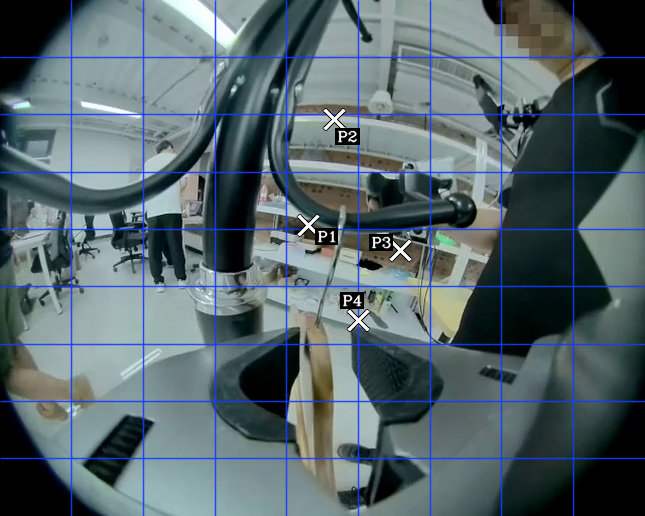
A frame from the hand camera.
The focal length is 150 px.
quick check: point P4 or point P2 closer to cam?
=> Point P2
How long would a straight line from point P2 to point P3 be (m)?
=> ~1.55 meters
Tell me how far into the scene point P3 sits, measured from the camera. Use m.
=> ~1.75 meters
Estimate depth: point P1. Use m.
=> ~1.88 meters
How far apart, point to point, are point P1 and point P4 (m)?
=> ~1.25 meters
